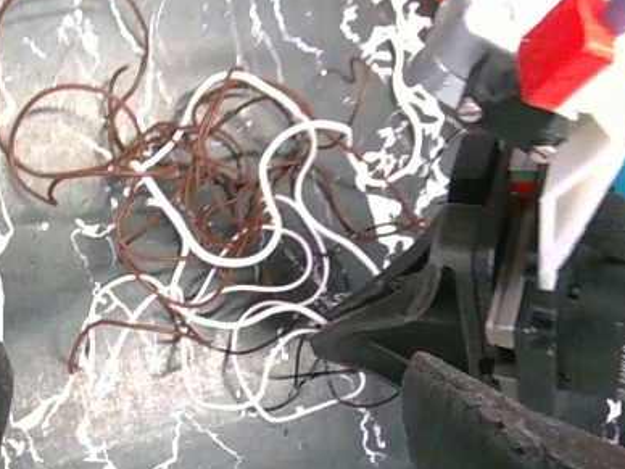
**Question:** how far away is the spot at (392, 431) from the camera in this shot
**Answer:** 36.7 cm.

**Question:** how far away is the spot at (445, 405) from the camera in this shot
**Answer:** 12.4 cm.

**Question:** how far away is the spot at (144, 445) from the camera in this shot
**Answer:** 30.5 cm.

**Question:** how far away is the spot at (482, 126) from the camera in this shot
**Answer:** 17.4 cm.

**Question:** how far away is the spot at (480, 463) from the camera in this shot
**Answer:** 10.9 cm.

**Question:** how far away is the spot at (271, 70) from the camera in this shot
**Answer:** 33.6 cm.

